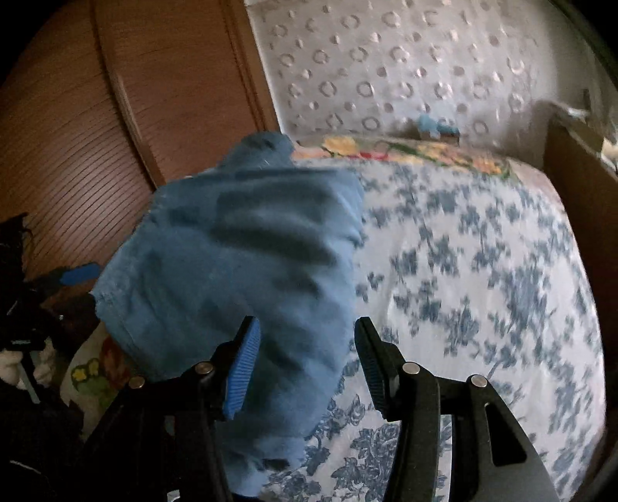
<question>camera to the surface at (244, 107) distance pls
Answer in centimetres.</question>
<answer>About 103.4 cm</answer>
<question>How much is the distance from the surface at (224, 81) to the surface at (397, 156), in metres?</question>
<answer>About 0.918 m</answer>
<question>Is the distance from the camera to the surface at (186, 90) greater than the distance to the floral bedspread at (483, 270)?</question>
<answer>Yes</answer>
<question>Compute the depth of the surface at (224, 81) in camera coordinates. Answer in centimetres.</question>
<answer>About 86.5 cm</answer>
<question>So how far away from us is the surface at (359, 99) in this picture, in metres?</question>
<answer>About 1.623 m</answer>
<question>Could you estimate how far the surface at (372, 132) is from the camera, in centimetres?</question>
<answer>About 179.1 cm</answer>
